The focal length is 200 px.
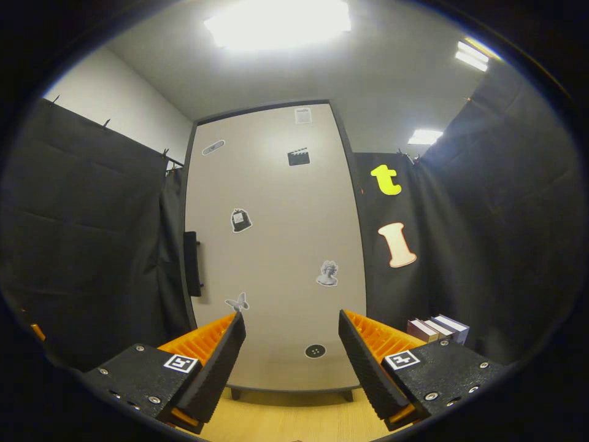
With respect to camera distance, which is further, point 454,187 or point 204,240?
point 454,187

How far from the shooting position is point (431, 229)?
931mm

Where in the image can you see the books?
[438, 329]

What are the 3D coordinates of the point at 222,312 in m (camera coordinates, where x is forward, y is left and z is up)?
(0.345, 0.148, -0.213)

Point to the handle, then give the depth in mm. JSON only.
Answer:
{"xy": [192, 264], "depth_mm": 337}

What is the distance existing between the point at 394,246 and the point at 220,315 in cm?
100.5

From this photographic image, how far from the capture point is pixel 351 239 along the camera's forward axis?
34.4cm

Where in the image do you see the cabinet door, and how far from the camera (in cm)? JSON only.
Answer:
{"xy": [276, 245], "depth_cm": 35.9}

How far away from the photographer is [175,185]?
4.636ft

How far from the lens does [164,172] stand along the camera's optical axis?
147.7 cm

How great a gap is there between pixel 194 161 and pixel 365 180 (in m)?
1.094

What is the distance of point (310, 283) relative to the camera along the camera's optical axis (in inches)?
13.34

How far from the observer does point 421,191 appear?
1.068 m

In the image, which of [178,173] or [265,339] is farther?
[178,173]

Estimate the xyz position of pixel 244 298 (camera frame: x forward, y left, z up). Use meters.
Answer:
(0.347, 0.097, -0.170)

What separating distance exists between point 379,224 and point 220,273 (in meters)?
0.993

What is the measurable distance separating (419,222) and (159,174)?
2118 millimetres

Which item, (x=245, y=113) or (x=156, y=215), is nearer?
(x=245, y=113)

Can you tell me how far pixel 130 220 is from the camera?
1.089 m

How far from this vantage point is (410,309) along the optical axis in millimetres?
866
